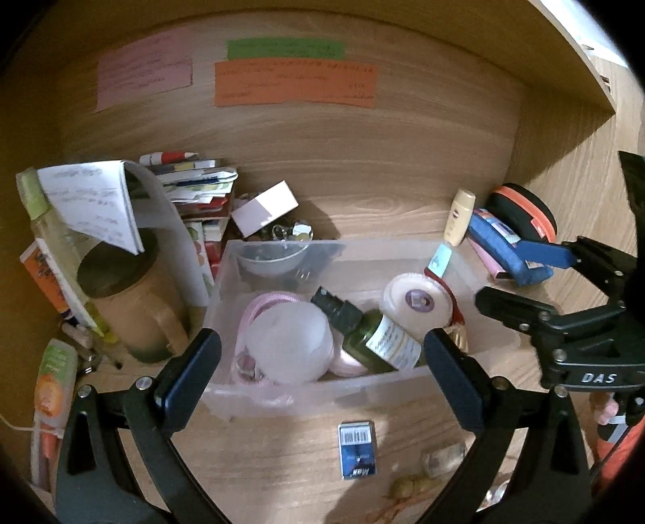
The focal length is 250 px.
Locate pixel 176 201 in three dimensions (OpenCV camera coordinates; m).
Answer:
(-0.129, -0.053, 0.186)

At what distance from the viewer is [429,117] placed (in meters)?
0.302

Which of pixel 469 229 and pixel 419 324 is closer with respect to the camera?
pixel 419 324

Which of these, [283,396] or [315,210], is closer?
[283,396]

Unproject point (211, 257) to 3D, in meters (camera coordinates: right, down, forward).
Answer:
(-0.117, -0.004, 0.243)

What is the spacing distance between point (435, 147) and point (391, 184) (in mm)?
98

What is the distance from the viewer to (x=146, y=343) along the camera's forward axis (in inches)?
6.97

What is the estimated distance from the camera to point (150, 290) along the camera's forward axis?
0.530ft

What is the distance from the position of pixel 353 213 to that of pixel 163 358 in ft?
1.060

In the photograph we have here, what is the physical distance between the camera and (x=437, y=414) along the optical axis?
7.05 inches

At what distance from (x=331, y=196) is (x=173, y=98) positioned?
26.3cm

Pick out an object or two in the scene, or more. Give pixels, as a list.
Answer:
- clear bin (282, 395)

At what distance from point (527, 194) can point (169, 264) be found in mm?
527

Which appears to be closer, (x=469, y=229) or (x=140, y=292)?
(x=140, y=292)

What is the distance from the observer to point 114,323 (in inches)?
5.95

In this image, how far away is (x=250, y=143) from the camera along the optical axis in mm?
280

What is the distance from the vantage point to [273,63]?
0.730ft

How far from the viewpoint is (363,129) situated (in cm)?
30.0
